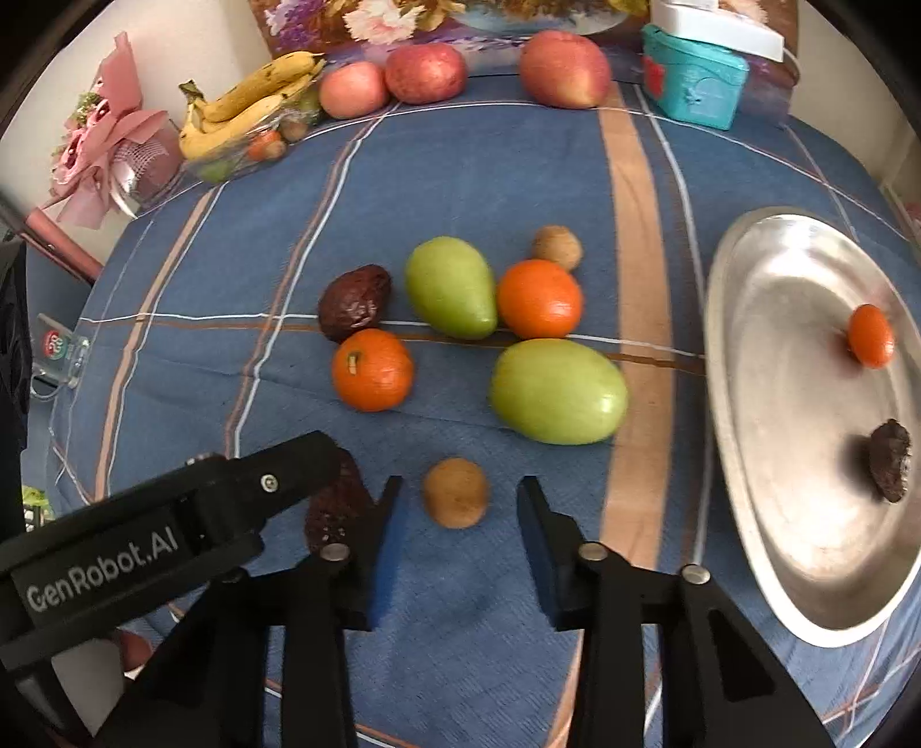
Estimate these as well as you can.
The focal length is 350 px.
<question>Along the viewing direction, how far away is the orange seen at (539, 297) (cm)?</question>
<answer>The z-distance from the camera to the orange seen at (539, 297) is 13.2cm.</answer>
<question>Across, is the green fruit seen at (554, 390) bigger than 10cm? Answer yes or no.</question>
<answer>No.</answer>
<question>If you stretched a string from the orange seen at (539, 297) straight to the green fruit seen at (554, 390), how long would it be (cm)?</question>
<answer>The direct distance between the orange seen at (539, 297) and the green fruit seen at (554, 390) works out to 4.0cm.</answer>
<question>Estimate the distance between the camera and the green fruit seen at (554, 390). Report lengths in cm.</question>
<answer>The estimated depth of the green fruit seen at (554, 390) from the camera is 11.6cm.</answer>
